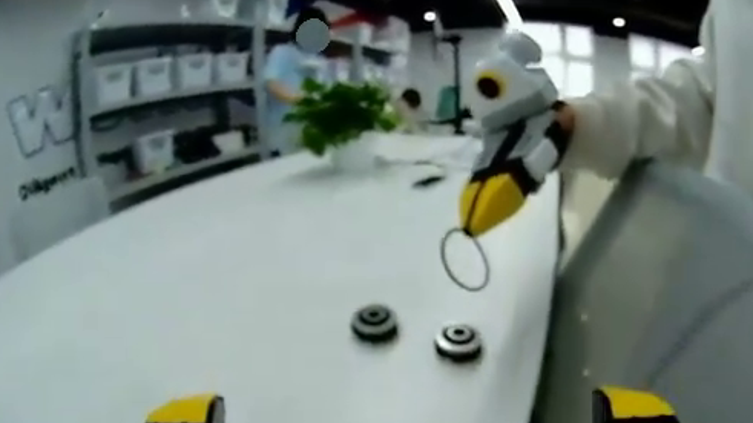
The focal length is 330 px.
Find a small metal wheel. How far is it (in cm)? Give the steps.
Pixel: (373, 322)
Opposite edges: (351, 324), (396, 324)
Size in the image = 396 - 351 = 45 px
Real size ≈ 4.1 cm
Distance from the camera = focal length * real size / size in the image = 330 * 4.1 / 45 = 30.1 cm
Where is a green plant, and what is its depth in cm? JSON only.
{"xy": [342, 111], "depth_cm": 85.5}
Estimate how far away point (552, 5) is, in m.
3.289
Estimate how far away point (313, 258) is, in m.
0.458
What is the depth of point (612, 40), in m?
3.565
